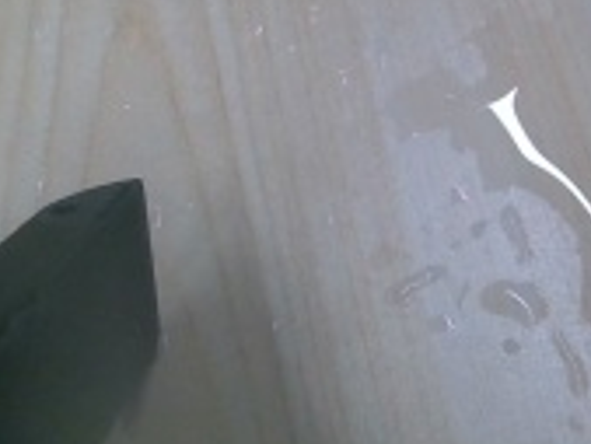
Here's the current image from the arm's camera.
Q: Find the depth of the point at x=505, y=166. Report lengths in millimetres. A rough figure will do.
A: 109 mm
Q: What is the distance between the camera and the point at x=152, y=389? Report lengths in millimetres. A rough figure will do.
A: 103 mm
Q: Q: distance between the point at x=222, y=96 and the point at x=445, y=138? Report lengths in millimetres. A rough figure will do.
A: 36 mm
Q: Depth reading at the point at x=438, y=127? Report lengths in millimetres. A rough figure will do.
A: 114 mm
